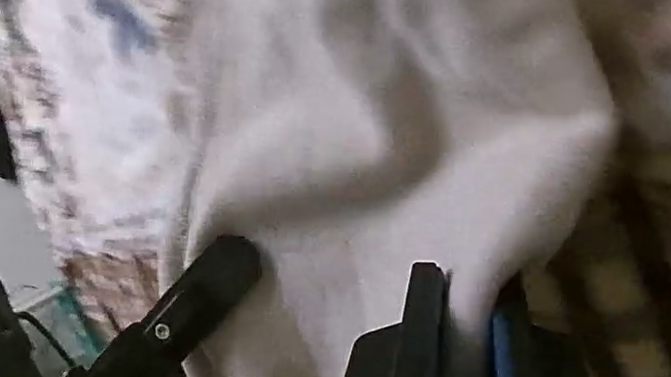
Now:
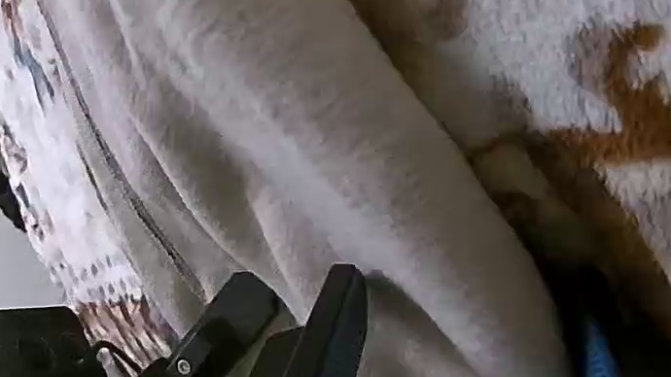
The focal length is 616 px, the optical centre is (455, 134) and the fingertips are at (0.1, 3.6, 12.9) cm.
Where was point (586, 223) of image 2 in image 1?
out of view
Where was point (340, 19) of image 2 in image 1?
[579, 44]
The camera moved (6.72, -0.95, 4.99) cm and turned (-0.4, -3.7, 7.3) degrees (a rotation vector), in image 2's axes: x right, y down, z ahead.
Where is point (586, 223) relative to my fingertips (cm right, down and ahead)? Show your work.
Match in image 1: out of view, so can't triangulate
Depth by eye ≈ 11.0 cm
Right of the camera = (x - centre x) * depth / focal length = (586 - 455) * 11.0 / 616 = 2.3 cm
Down from the camera = (y - centre y) * depth / focal length = (223 - 134) * 11.0 / 616 = 1.6 cm
From the fingertips = (right, down, depth) - fingertips = (2.3, 1.6, 11.0) - (0.1, 3.6, 12.9) = (2.2, -2.0, -1.9) cm
Between the fingers? no
